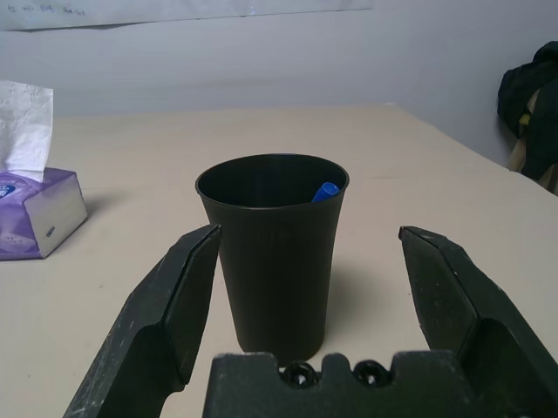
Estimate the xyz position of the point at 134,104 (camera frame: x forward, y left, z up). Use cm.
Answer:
(143.4, 59.1, 44.0)

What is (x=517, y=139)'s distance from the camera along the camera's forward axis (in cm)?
152.2

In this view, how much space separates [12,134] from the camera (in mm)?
350

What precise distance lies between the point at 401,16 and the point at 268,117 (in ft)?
2.58

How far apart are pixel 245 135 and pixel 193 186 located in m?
0.30

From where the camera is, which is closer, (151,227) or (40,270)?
(40,270)

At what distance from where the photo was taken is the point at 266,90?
1.41 m

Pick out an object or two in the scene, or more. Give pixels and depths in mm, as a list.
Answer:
- black cup [275,248]: 169 mm

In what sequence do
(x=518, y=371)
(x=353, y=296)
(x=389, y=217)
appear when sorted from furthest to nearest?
(x=389, y=217)
(x=353, y=296)
(x=518, y=371)

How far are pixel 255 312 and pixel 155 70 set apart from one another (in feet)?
4.63

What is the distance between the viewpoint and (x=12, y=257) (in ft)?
1.09

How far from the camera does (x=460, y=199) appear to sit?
42.0 cm

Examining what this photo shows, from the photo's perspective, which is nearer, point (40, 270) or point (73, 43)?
point (40, 270)

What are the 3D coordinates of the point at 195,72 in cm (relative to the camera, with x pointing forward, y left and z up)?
(137.7, 32.0, 55.3)

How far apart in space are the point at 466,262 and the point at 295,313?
119 mm

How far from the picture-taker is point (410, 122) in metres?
0.82

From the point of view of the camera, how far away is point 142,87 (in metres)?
1.40

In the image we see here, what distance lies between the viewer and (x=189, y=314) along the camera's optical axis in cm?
9.2
